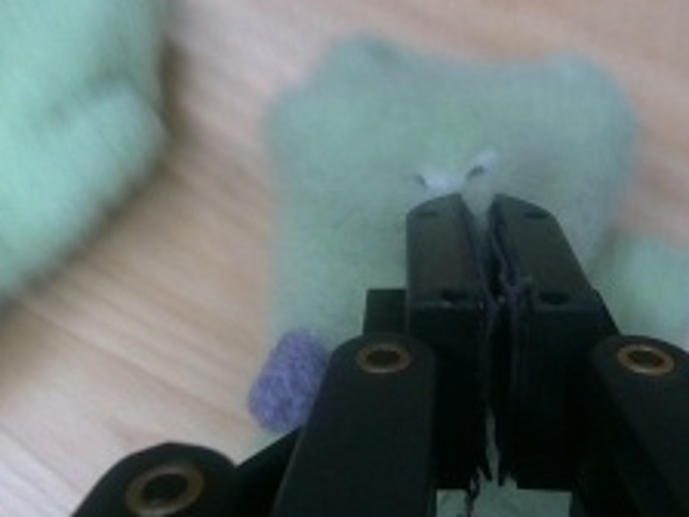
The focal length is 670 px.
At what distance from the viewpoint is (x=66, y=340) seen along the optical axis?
0.142 m

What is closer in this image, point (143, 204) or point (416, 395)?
point (416, 395)

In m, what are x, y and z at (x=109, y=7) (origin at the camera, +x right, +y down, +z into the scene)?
(-0.046, -0.050, 0.134)

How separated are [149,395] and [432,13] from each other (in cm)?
10.7

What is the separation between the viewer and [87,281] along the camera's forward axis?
0.145 m

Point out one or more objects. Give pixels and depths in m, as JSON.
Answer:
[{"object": "green mitten", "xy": [450, 183], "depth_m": 0.093}]

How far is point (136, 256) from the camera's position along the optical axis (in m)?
0.146

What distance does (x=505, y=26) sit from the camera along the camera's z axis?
15.6 centimetres

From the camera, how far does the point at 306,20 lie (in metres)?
0.161

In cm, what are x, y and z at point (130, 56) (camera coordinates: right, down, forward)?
(-4.2, -4.0, 13.6)

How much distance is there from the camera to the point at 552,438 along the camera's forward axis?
7.4 cm

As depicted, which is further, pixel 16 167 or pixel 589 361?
pixel 16 167

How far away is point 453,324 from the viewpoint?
7.4 centimetres

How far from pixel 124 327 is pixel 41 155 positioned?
3.7 centimetres

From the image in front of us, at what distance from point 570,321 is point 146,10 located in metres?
0.111

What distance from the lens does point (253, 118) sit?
0.504ft

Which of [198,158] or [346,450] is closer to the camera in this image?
[346,450]

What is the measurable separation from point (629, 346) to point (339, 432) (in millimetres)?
33
